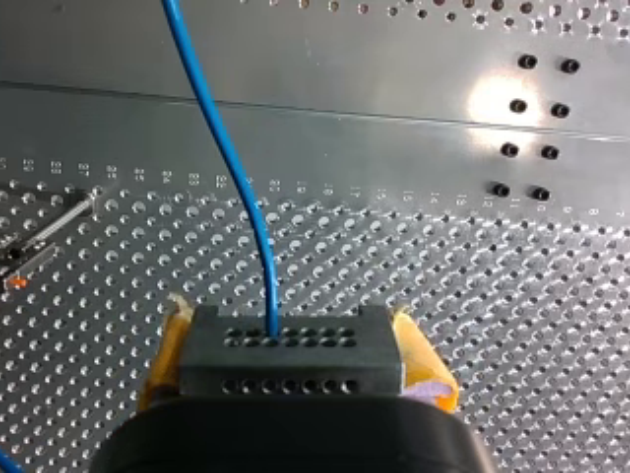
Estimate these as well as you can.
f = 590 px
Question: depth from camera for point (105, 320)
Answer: 46 centimetres

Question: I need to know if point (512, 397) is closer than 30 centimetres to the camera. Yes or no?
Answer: No

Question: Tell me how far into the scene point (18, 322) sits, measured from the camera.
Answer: 46 centimetres

